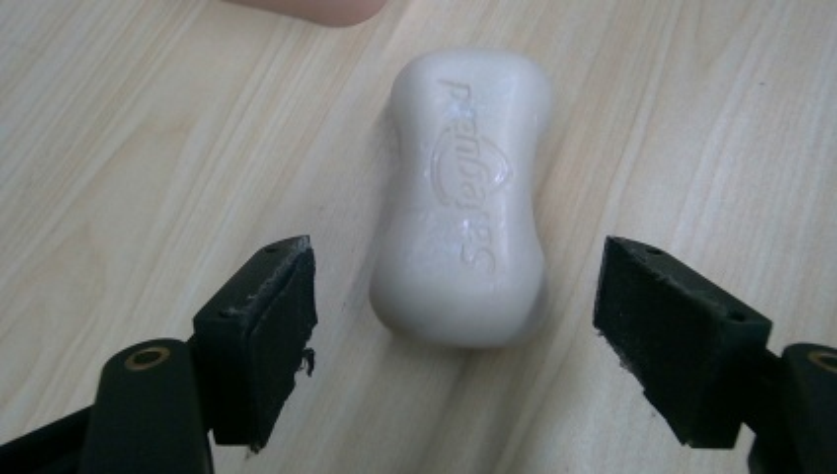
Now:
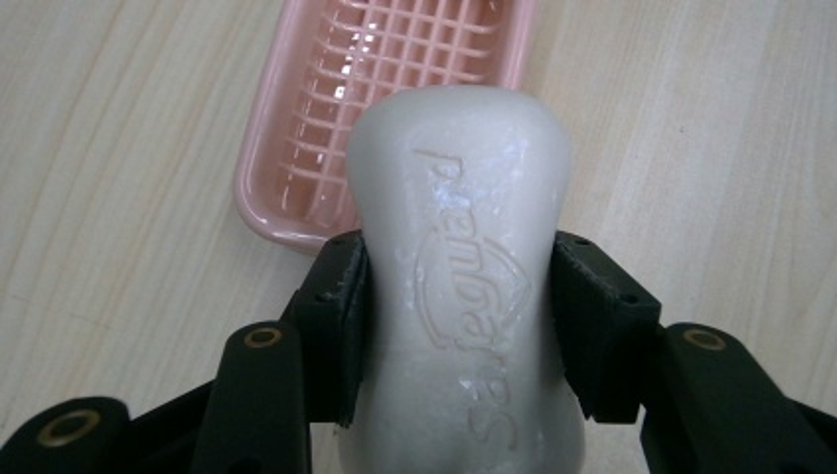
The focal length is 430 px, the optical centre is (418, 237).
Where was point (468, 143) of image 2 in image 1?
moved
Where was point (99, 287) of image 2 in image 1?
[41, 21]
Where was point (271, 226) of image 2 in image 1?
out of view
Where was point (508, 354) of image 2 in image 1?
moved
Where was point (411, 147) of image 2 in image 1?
moved
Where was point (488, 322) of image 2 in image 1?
moved
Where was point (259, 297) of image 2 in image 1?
[180, 33]
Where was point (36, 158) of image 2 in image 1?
out of view
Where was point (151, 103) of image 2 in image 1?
out of view
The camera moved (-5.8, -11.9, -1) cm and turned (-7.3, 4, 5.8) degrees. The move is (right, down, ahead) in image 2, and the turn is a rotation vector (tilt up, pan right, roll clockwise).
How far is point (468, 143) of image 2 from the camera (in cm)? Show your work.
Match in image 1: it moved, so can't triangulate
Depth by eye ≈ 7.4 cm
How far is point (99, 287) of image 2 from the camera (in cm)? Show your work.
Match in image 1: (41, 21)
Lens distortion: small
Corrected for the turn = (41, 21) rotated by (7.3, -4, -5.8) degrees = (-74, -24)
Disparity in y = -24 - 287 = -311 px
Pixels from centre = -24 - 237 = -261 px
Depth = (focal length · move down - pixels from centre · move ahead) / disparity = (430 · (-11.9) - (-261) · (-1)) / (-311) = (-5117 - 261) / (-311) = -5378 / (-311) = 17.3 cm
